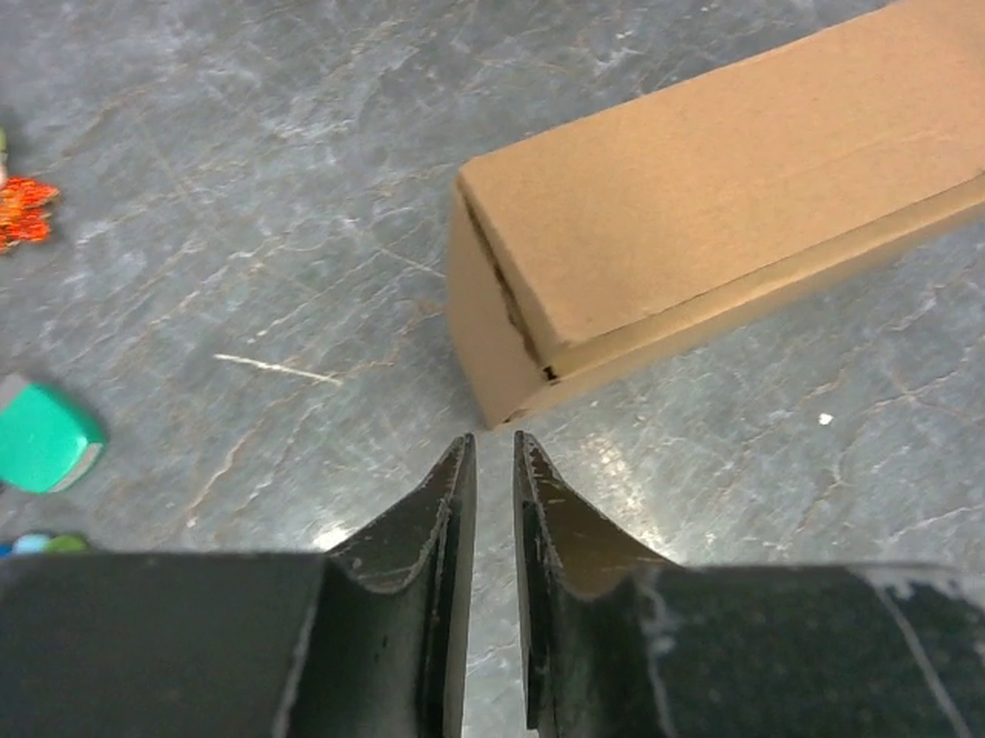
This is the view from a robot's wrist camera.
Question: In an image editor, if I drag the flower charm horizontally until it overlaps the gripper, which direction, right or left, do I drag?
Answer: Right.

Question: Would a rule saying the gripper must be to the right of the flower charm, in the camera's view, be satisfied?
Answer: Yes.

